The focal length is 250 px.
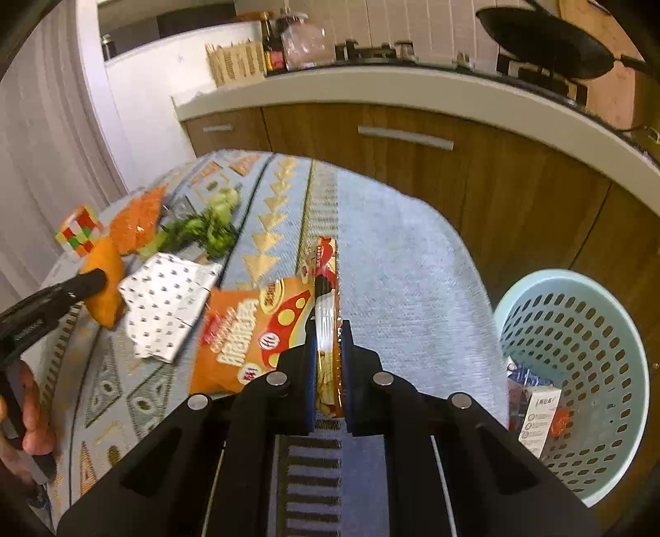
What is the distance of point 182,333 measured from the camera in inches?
5.50

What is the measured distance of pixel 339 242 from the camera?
0.643ft

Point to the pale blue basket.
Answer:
(576,371)

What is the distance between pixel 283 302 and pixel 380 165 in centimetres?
30.7

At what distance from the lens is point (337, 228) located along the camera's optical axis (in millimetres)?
207

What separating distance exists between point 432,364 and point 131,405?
198 mm

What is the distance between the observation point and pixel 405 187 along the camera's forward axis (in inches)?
14.68

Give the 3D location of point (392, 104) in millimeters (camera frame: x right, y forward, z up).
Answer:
(82, 276, 218)

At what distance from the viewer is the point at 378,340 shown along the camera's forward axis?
0.14 metres

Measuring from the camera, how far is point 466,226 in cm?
34.7

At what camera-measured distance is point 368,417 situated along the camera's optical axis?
66 millimetres

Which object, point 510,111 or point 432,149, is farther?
point 432,149

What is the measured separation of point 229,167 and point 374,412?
34.0 cm

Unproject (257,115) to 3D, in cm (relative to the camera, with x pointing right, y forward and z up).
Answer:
(-14.8, 43.5, 31.6)

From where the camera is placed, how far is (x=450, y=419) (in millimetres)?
61

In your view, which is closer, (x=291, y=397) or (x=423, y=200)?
(x=291, y=397)

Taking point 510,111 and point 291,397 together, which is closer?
point 291,397

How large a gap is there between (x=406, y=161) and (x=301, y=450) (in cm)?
36.5
